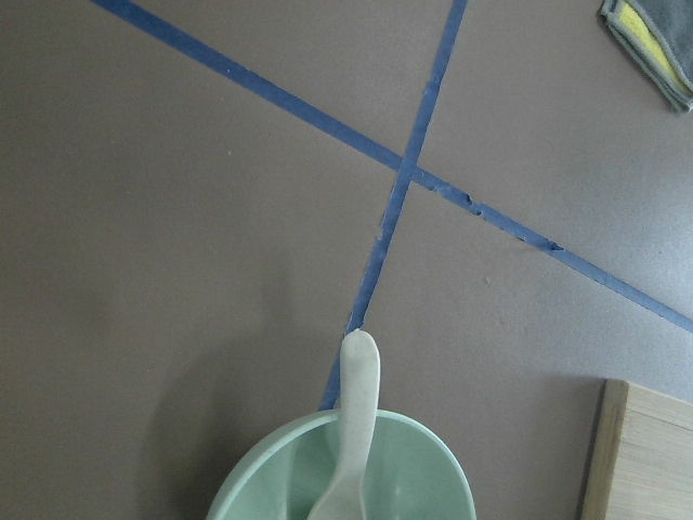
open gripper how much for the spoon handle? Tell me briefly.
My estimate is 16 mm.
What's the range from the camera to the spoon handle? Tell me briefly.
The depth is 235 mm.
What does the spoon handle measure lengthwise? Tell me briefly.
It measures roughly 74 mm.
